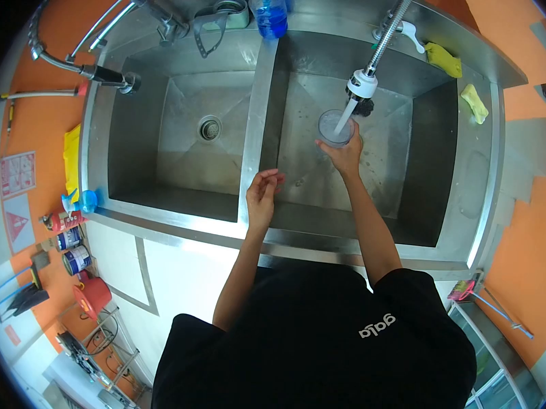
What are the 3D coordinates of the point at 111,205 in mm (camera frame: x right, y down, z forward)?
(-547, 2, 553)

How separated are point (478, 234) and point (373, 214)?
44.1 cm

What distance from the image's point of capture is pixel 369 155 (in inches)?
27.70

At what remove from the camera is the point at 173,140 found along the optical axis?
2.621 feet

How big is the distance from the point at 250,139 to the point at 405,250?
498 millimetres

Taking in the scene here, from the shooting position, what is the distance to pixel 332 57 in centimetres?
52.0

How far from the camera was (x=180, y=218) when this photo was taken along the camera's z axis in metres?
0.536

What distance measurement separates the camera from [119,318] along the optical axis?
1.647m

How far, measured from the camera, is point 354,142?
42.3 cm

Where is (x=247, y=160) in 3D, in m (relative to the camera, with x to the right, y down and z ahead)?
(-0.059, -0.100, 0.467)

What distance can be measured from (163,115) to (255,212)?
71.8 centimetres

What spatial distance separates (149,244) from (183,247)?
400 millimetres

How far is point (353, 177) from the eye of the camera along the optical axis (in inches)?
17.31

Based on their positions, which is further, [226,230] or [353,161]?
[226,230]

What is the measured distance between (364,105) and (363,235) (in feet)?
1.700

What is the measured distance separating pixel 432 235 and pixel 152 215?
803mm

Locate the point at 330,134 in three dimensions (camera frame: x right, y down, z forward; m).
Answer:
(0.129, -0.160, 0.442)

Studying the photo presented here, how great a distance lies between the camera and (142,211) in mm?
544

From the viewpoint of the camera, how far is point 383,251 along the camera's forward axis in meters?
0.343

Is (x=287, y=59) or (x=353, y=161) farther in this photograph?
(x=287, y=59)
